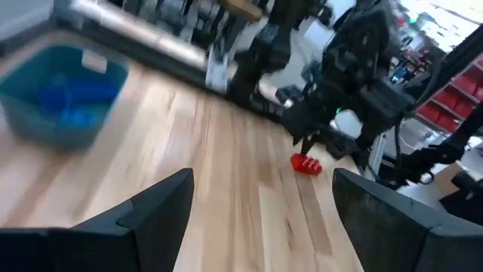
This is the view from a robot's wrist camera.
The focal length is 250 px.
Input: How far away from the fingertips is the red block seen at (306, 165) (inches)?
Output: 16.1 in.
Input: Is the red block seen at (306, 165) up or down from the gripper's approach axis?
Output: Down.
